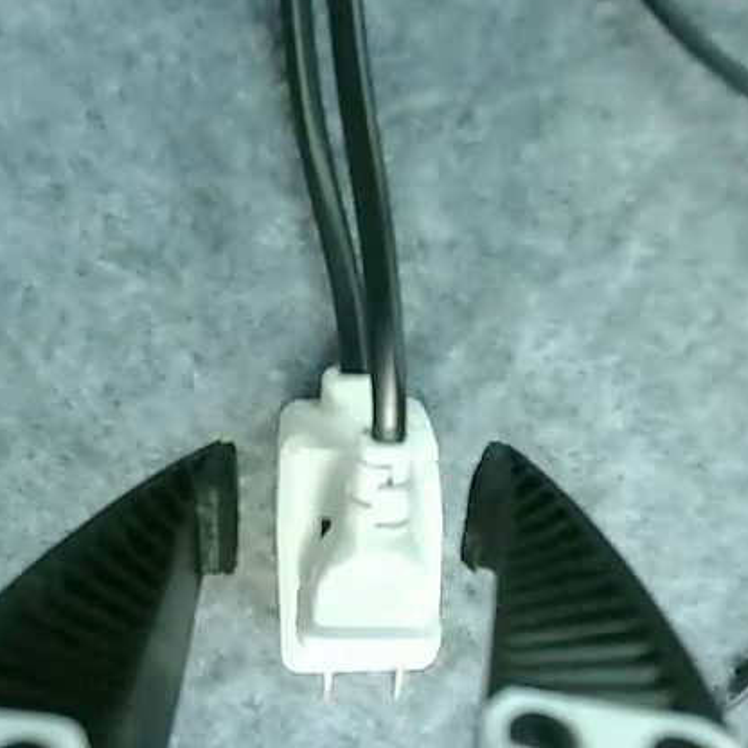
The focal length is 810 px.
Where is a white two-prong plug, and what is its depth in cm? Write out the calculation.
Position in the image: (358, 497)
Endpoints: (359, 376), (359, 671)
Size in the image = 671 - 376 = 295 px
True size: about 5.3 cm
Distance from the camera = focal length * true size / size in the image = 810 * 5.3 / 295 = 14.6 cm
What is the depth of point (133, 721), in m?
0.082
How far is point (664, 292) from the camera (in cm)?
14.2
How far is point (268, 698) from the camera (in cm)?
17.3
